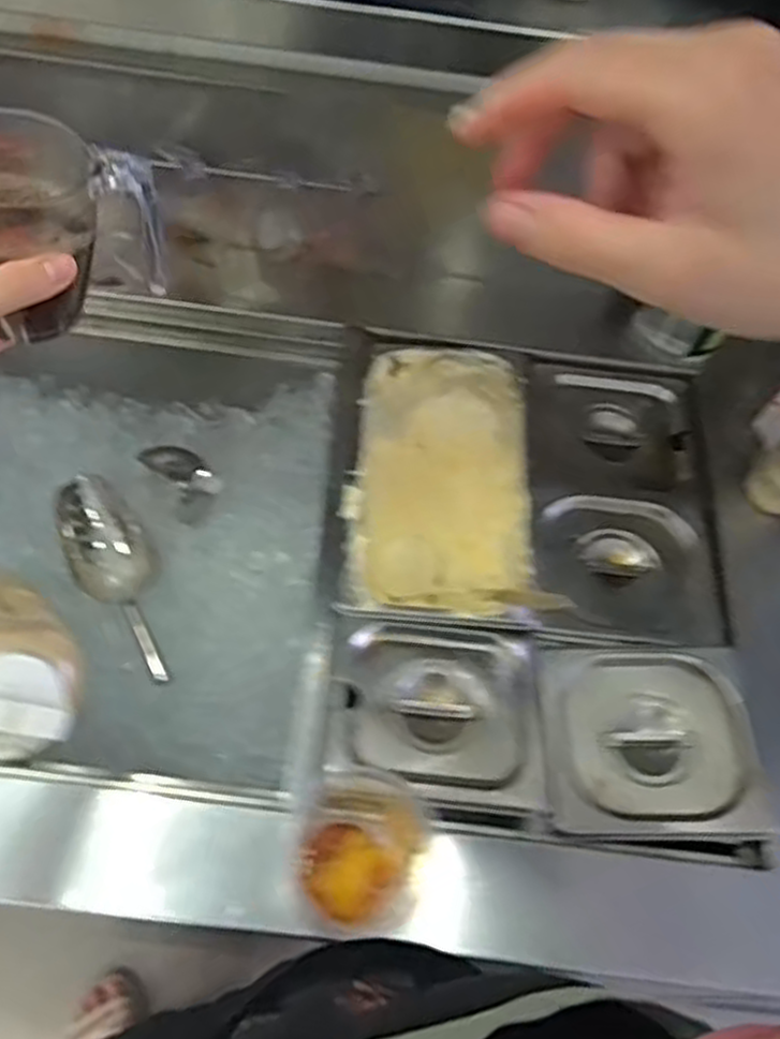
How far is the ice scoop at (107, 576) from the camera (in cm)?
93.9
